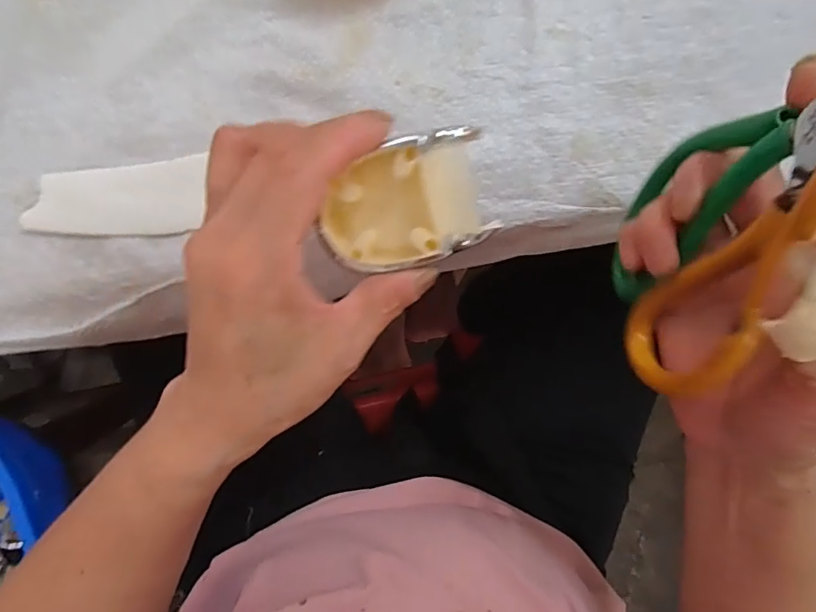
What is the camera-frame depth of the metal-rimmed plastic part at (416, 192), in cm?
20.1
